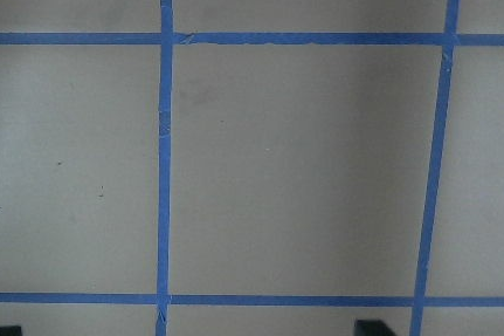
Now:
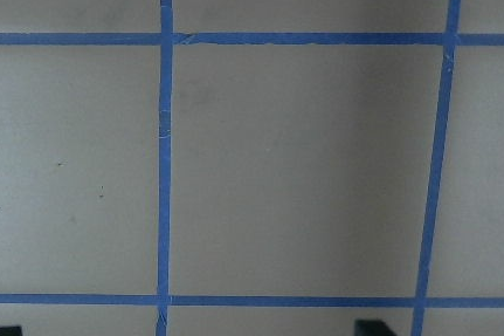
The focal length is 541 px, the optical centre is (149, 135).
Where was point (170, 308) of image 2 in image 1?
[169, 307]
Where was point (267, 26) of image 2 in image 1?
[266, 26]
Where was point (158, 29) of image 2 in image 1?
[158, 29]
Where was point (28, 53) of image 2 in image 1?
[28, 52]
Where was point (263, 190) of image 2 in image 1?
[263, 189]
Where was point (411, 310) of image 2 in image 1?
[410, 310]
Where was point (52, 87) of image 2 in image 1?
[52, 86]
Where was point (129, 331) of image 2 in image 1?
[128, 331]
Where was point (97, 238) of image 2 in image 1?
[97, 237]
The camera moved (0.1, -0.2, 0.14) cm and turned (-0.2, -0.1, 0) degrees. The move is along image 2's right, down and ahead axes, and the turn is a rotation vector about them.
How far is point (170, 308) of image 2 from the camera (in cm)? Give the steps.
Match in image 1: (169, 307)
Lens distortion: small
Without the rotation = (169, 307) rotated by (0.2, 0.1, 0) degrees = (170, 305)
Disparity in y = 305 - 308 = -3 px, too small to triangulate
Depth by eye ≈ 50.9 cm
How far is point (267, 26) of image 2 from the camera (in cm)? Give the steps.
Match in image 1: (266, 26)
Lens distortion: small
Without the rotation = (266, 26) rotated by (0.2, 0.1, 0) degrees = (267, 24)
Disparity in y = 24 - 26 = -2 px, too small to triangulate
Depth by eye ≈ 45.7 cm
